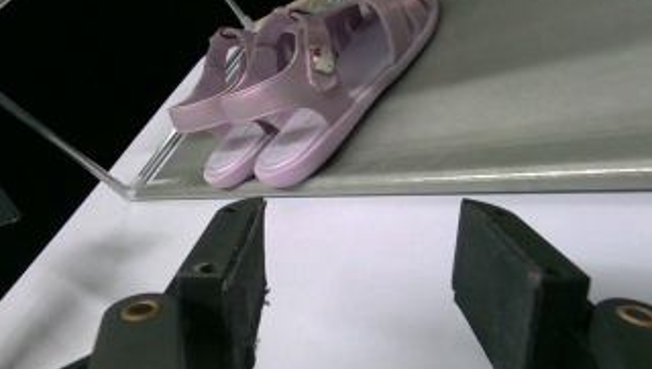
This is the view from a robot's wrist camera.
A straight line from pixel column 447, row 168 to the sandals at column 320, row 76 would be 8.3 centimetres long.
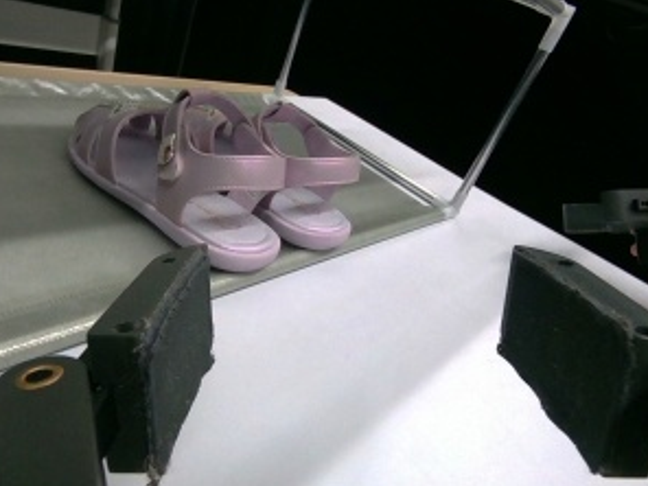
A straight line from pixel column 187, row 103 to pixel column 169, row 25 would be 178.0 centimetres long.
